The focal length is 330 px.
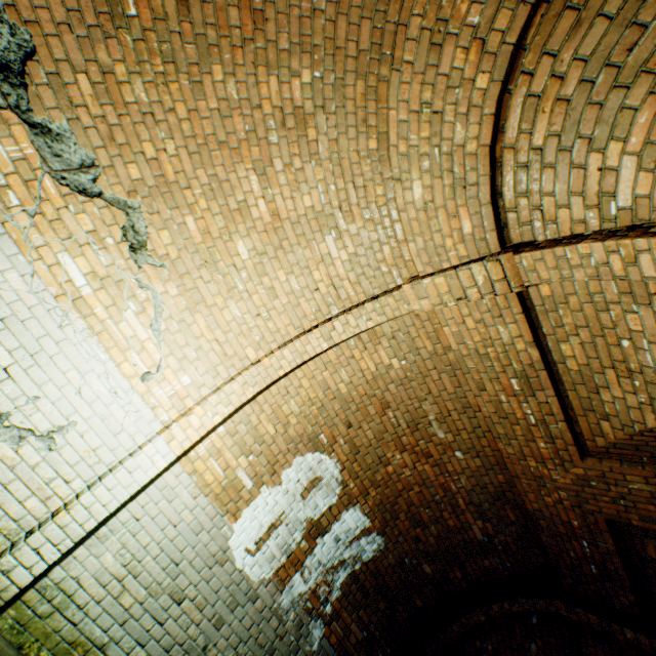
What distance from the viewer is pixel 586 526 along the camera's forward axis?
3.76 metres

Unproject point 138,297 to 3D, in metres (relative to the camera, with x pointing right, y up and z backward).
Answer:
(-1.84, 0.29, -3.19)

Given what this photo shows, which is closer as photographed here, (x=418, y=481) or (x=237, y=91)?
(x=237, y=91)

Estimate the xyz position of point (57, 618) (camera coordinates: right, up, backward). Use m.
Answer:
(-2.18, -2.34, -2.65)

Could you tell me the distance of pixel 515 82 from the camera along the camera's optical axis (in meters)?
2.26

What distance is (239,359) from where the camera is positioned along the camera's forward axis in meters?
3.79

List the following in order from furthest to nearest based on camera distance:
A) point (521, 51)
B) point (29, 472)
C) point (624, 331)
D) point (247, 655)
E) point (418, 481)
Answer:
point (418, 481) > point (247, 655) > point (29, 472) > point (624, 331) > point (521, 51)

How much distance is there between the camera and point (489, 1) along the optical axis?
205 cm

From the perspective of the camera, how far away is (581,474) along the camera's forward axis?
3.44 m

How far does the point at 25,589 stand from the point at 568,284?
490 centimetres

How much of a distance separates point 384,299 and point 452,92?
185cm

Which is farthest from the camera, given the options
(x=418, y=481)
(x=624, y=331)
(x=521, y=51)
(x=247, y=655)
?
(x=418, y=481)

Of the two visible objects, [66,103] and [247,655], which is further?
[247,655]

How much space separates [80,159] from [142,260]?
913mm

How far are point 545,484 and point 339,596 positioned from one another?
9.78 ft

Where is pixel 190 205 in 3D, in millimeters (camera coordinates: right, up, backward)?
(-1373, 1220, -3266)

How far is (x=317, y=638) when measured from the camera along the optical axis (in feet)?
13.4

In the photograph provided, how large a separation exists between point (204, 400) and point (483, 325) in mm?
2940

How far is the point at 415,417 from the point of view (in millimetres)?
4285

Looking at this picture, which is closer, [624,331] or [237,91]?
[624,331]

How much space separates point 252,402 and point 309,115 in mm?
3054

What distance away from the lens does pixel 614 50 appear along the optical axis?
1.84 meters

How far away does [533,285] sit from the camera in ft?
9.34
